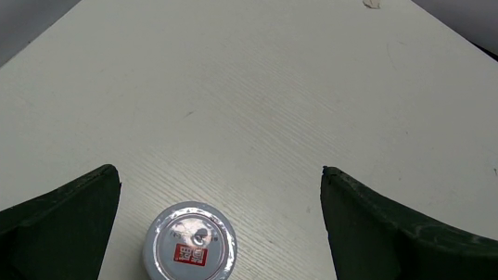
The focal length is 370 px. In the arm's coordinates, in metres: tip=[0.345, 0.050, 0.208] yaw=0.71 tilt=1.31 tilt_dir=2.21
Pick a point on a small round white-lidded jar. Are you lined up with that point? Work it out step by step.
Small round white-lidded jar: pixel (189, 248)
Spot straight below the gripper: (180, 218)
Error right in the picture: about 0.007 m
Error up in the picture: about -0.018 m
Picture right, in the arm's axes = (cos(yaw), sin(yaw)) = (cos(0.71), sin(0.71)) = (0.758, 0.652)
Picture up, in the arm's axes = (-sin(yaw), cos(yaw)) = (-0.652, 0.758)
Move = error right * picture right + error up * picture up = 0.007 * (0.758, 0.652) + (-0.018) * (-0.652, 0.758) = (0.017, -0.009) m
Goal = tip + move = (0.345, 0.050) + (0.017, -0.009) = (0.362, 0.041) m
Distance to move = sqrt(0.017^2 + (-0.009)^2) = 0.019 m
Lined up (within 0.02 m)? 0.019 < 0.02, so yes
